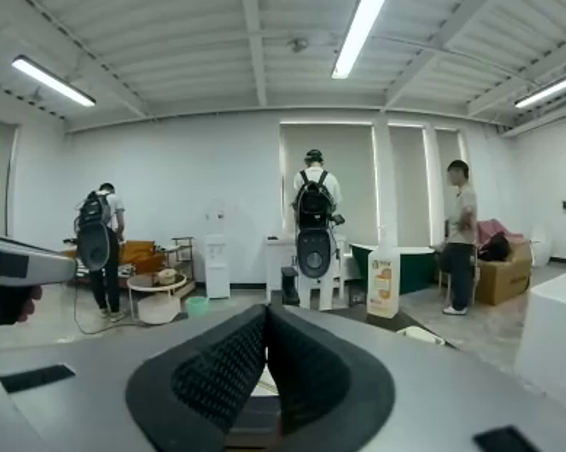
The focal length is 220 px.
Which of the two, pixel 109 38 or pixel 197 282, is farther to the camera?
pixel 197 282

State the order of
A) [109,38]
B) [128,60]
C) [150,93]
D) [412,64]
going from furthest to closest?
[150,93] → [412,64] → [128,60] → [109,38]

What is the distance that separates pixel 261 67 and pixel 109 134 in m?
3.06

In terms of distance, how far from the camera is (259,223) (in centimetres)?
333.8

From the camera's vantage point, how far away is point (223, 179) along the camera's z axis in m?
3.26

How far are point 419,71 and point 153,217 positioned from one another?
14.336ft

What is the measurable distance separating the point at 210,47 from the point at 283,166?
1.98 m

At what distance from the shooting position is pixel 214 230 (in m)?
2.95

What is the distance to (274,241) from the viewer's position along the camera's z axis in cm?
286.2

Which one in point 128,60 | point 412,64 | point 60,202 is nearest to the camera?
point 128,60

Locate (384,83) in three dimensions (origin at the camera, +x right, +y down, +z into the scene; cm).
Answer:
(158.7, -210.0, 277.6)

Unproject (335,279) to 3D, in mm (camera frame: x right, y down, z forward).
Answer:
(716, 741, 2998)

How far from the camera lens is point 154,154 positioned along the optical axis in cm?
315.1

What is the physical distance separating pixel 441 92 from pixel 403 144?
44.18 inches

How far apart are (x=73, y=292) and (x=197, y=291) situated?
2015 mm

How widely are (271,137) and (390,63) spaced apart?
2033 mm

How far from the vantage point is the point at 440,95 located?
2970 millimetres

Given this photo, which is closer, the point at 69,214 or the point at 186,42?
the point at 186,42

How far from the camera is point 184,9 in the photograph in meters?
1.29

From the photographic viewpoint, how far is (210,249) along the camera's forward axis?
2909 mm

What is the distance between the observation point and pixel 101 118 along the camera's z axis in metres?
2.89

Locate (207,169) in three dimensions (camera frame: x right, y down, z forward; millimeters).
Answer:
(-1183, -877, 3233)

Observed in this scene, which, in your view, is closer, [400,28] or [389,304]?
[389,304]
